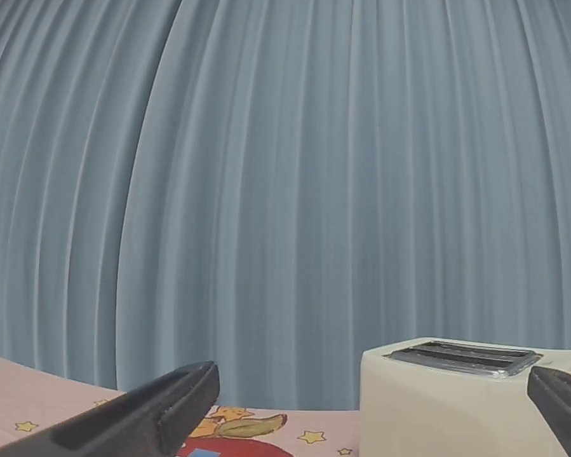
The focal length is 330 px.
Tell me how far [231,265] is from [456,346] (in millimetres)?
869

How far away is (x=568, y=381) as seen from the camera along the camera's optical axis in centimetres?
6.8

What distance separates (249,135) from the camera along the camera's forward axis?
120.1 cm

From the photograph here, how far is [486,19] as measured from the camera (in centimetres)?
110.9

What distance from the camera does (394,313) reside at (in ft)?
3.350

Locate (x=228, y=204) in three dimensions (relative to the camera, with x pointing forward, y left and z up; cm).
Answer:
(117.7, 19.7, 8.0)

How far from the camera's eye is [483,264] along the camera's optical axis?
994mm

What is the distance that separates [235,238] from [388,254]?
0.509m

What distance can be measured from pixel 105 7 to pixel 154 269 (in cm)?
133.1

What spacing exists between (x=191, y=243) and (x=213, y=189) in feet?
0.677

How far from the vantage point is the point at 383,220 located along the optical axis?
1.069 metres

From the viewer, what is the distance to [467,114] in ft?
3.512

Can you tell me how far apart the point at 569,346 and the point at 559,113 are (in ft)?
3.069

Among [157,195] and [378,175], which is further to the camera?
[157,195]

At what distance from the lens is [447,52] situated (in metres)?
1.122

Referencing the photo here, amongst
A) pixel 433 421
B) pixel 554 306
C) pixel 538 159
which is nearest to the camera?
pixel 433 421

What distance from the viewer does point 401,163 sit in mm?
1085

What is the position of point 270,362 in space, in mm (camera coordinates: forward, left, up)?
(1077, 62, -438)

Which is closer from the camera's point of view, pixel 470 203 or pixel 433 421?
pixel 433 421

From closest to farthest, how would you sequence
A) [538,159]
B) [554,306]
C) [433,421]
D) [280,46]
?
[433,421] → [554,306] → [538,159] → [280,46]

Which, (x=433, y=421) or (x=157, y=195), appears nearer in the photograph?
(x=433, y=421)

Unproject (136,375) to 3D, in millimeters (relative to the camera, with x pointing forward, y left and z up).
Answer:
(1133, 544, -510)

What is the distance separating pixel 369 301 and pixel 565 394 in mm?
1010
